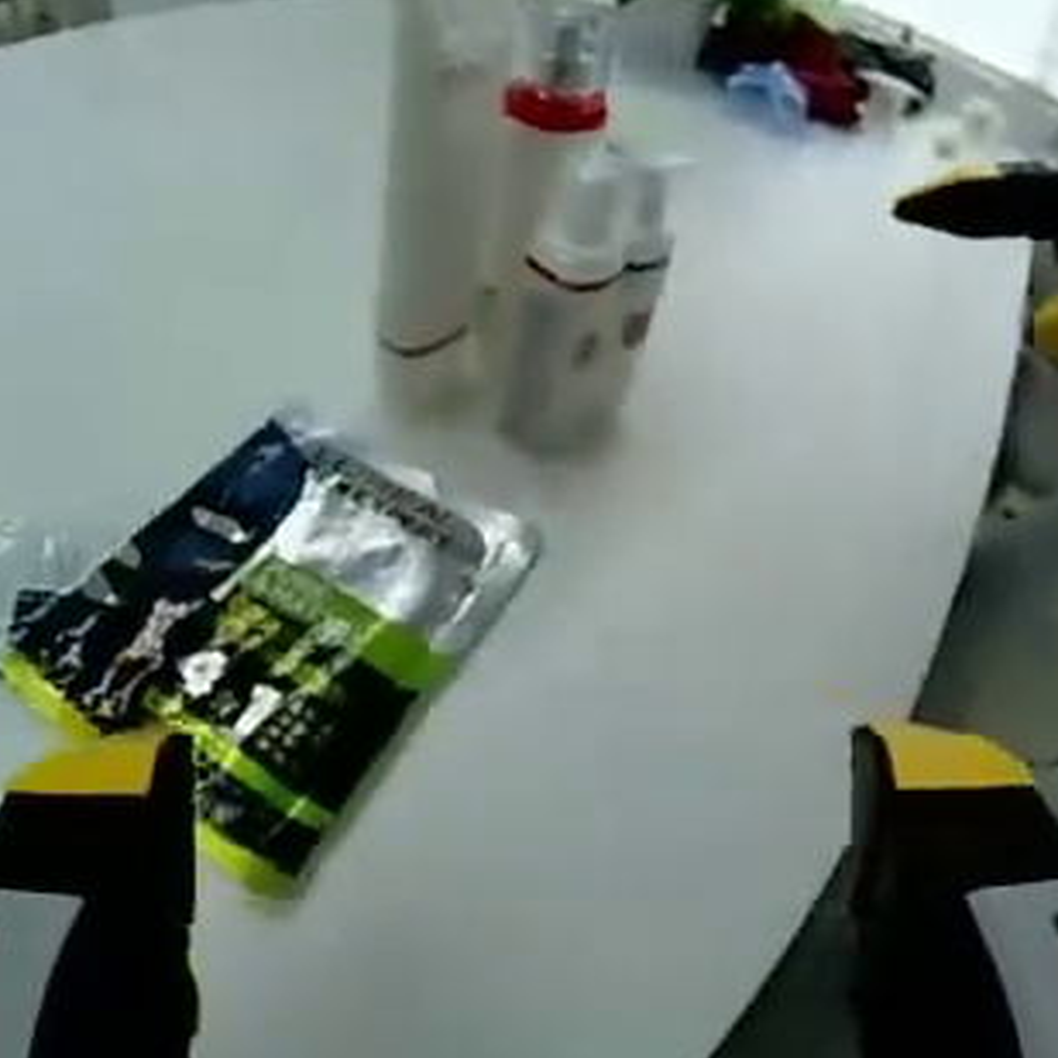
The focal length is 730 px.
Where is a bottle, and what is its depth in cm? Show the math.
Pixel: (561, 300)
Endpoints: (509, 298), (615, 310)
Size in pixels = √((615 - 509)² + (310 - 298)²) = 107 px
True size ≈ 3.9 cm
Depth = focal length · true size / size in pixels = 730 · 3.9 / 107 = 26.6 cm
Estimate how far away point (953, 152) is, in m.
1.020
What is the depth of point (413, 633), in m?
0.224
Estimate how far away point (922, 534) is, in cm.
29.9
